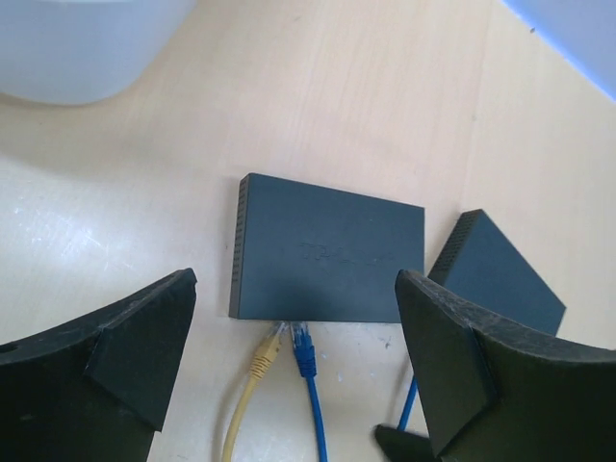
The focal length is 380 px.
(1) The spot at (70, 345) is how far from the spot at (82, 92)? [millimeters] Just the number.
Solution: 195
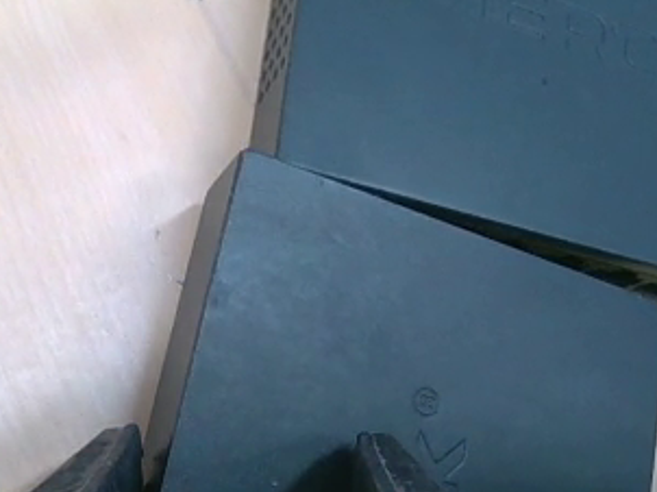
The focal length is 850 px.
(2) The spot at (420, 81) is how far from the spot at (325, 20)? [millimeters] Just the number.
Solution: 22
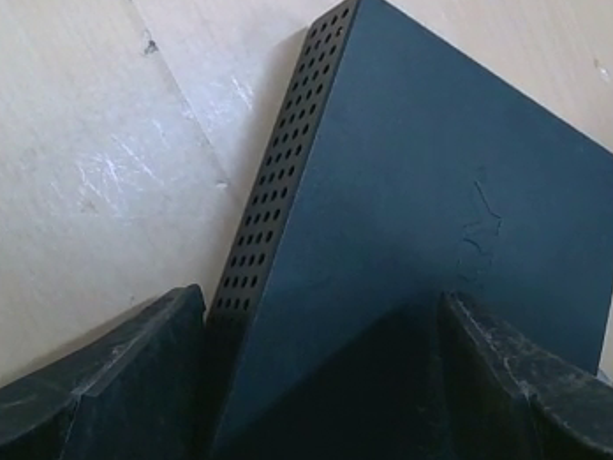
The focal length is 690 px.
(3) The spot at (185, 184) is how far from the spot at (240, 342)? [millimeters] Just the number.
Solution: 40
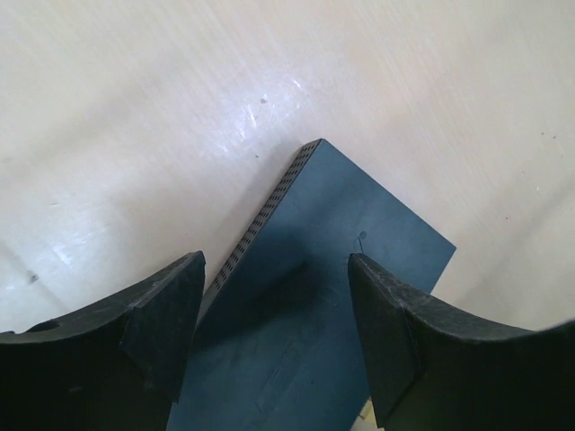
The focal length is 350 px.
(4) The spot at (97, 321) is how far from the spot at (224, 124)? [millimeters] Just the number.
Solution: 119
